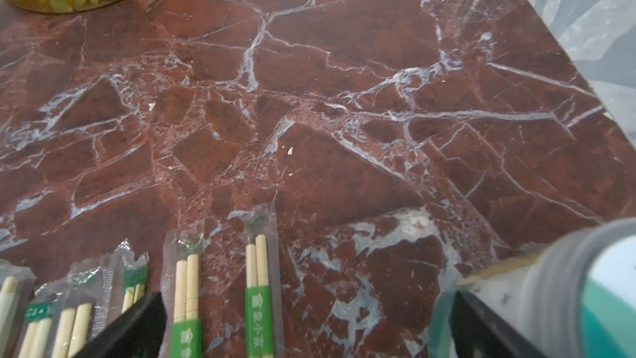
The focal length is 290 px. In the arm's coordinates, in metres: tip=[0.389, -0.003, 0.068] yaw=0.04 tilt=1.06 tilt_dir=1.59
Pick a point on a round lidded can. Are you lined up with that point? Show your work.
Round lidded can: at (618, 302)
Where the gripper would land if it went straight down: (303, 318)
Error right in the picture ≈ 0.079 m
Error up in the picture ≈ -0.002 m
Picture right, in the arm's axes = (cos(yaw), sin(yaw)) = (cos(0.04), sin(0.04)) = (0.999, 0.040)
Picture up, in the arm's axes = (-sin(yaw), cos(yaw)) = (-0.040, 0.999)
Move = error right × picture right + error up × picture up = 0.079 × (0.999, 0.040) + (-0.002) × (-0.040, 0.999) = (0.079, 0.001) m
Goal = tip + move = (0.389, -0.003) + (0.079, 0.001) = (0.468, -0.002) m
Length of the move = √(0.079² + 0.001²) = 0.079 m
Lined up (within 0.02 m)? 0.079 ≥ 0.02, so no
